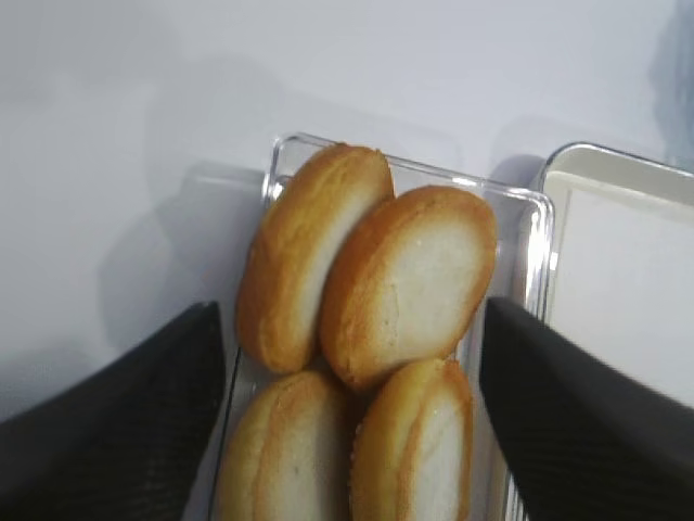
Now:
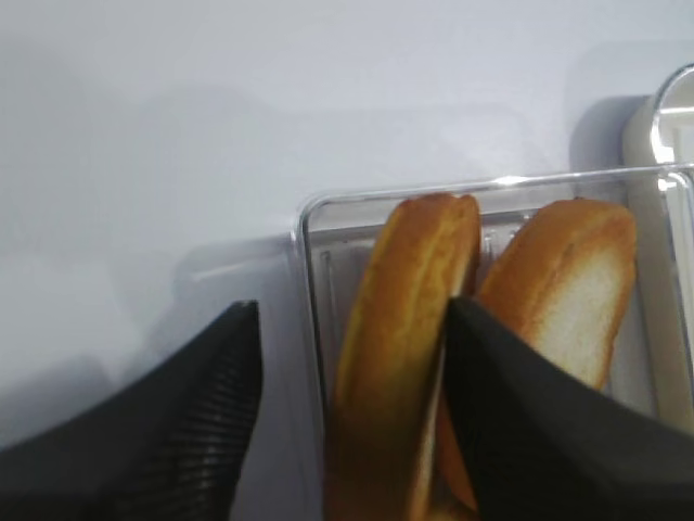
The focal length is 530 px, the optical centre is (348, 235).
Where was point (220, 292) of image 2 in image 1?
[211, 195]
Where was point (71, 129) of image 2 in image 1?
[148, 59]
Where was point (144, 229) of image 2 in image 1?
[174, 137]
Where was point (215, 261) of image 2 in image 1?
[214, 173]
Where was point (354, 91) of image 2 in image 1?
[344, 93]
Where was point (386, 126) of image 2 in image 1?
[360, 123]
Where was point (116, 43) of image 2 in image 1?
[195, 15]
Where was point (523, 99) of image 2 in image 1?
[463, 136]
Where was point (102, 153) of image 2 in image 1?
[163, 80]
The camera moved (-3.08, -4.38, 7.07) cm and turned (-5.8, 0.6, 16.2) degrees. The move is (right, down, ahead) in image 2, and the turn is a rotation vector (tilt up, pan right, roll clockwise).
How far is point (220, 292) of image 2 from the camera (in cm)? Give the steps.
Match in image 1: (211, 195)
Lens distortion: small
With the camera's turn undone = (211, 195) rotated by (5.8, -0.6, -16.2) degrees = (190, 182)
Parallax in y = 182 - 292 = -110 px
Pixels from centre = 182 - 235 = -53 px
Depth = (focal length × move down - pixels from centre × move ahead) / parallax = (530 × (-4.38) - (-53) × 7.07) / (-110) = (-2321.4 - (-374.71)) / (-110) = -1946.69 / (-110) = 17.7 cm
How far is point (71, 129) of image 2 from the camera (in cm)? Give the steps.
Match in image 1: (148, 59)
Lens distortion: small
With the camera's turn undone = (148, 59) rotated by (5.8, -0.6, -16.2) degrees = (84, 64)
Parallax in y = 64 - 129 = -65 px
Pixels from centre = 64 - 235 = -171 px
Depth = (focal length × move down - pixels from centre × move ahead) / parallax = (530 × (-4.38) - (-171) × 7.07) / (-65) = (-2321.4 - (-1208.97)) / (-65) = -1112.43 / (-65) = 17.1 cm
